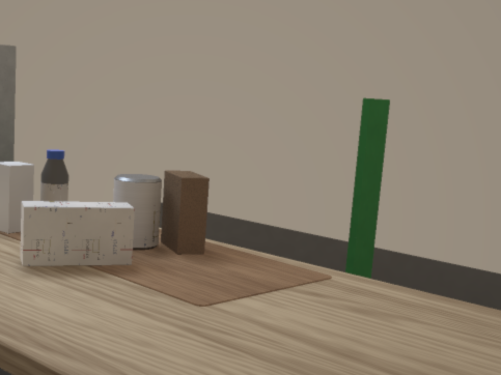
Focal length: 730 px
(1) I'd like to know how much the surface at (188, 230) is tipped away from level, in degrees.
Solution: 90
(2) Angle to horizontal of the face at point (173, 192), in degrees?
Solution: 90
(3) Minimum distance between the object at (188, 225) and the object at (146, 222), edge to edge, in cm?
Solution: 1.2
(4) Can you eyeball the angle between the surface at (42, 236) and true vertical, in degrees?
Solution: 0
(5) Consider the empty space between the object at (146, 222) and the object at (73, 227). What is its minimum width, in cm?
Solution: 4.9
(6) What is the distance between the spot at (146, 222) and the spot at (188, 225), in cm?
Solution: 6.4
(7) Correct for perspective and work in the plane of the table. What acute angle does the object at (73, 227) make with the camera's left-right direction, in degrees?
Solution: 22
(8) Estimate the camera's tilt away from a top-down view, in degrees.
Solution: 83
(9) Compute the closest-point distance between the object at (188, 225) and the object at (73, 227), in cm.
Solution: 8.5
